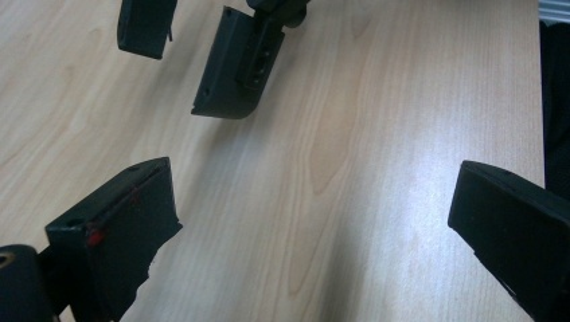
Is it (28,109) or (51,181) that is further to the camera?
(28,109)

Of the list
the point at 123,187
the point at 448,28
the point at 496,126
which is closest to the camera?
the point at 123,187

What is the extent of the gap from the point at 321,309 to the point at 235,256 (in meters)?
0.055

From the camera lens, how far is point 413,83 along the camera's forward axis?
20.3 centimetres

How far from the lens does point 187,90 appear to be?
0.219m

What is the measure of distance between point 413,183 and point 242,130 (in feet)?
0.376

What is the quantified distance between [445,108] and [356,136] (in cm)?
6.3

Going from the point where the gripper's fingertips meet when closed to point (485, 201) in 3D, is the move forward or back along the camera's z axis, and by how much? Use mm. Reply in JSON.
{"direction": "back", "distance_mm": 36}

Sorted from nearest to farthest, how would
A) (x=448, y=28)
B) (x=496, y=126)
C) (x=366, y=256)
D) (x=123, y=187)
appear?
(x=123, y=187), (x=366, y=256), (x=496, y=126), (x=448, y=28)

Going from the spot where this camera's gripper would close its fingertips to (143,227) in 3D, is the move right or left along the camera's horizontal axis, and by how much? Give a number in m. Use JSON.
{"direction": "left", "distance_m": 0.042}

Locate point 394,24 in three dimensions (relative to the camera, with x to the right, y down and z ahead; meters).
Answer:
(0.085, -0.106, 0.225)

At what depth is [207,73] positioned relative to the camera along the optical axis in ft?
0.339

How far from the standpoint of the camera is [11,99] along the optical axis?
23.4 centimetres

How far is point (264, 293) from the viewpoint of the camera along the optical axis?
0.160 m

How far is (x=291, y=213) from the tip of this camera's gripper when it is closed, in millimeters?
67

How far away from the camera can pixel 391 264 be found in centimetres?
16.0

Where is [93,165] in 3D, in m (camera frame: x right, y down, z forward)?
(-0.133, 0.003, 0.202)

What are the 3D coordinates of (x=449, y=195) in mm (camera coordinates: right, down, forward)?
(97, 20, 171)

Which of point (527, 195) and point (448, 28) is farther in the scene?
point (448, 28)

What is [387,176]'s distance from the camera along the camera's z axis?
0.587 feet

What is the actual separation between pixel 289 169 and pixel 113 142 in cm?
12.9

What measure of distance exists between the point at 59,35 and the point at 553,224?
1.138 feet

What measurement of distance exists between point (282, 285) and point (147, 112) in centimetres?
15.5

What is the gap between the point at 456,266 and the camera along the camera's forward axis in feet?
0.512

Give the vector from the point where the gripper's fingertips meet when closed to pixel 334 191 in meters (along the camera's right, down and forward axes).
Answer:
(0.020, 0.011, 0.065)

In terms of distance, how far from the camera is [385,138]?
18.9cm

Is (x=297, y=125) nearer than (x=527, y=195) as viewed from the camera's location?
No
